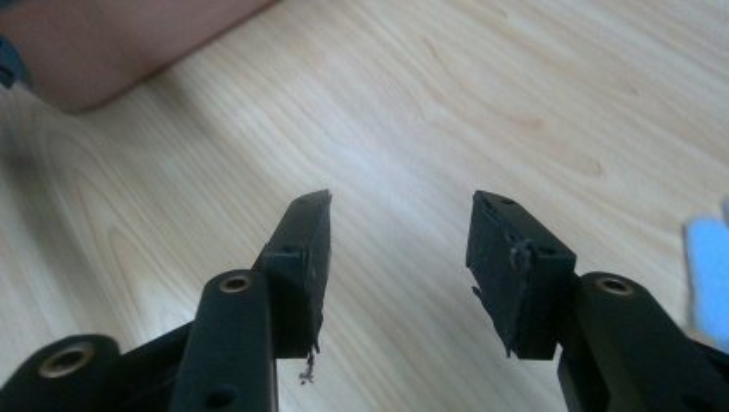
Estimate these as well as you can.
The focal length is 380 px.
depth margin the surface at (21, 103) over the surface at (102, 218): 37 millimeters
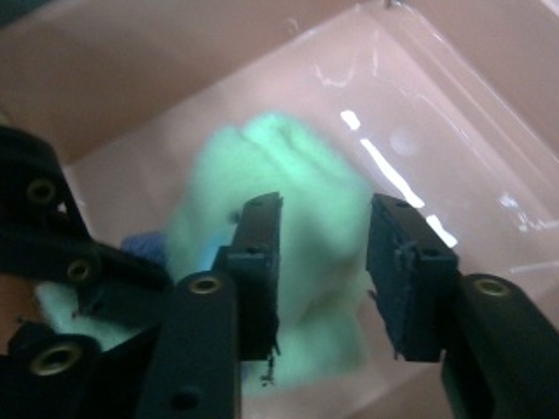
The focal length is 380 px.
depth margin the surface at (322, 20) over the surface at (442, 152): 30 millimeters
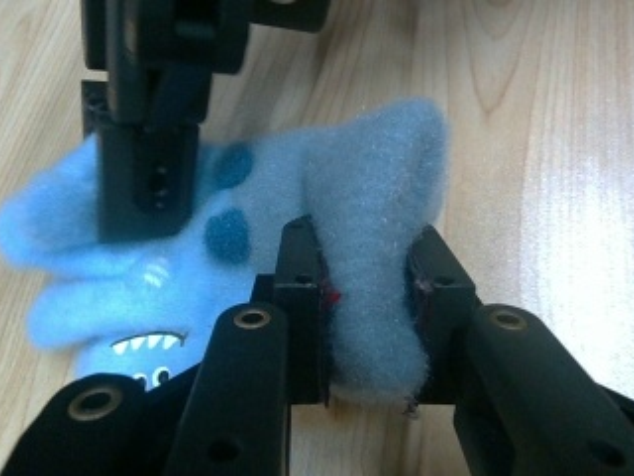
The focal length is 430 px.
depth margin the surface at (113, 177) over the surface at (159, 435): 37 millimeters
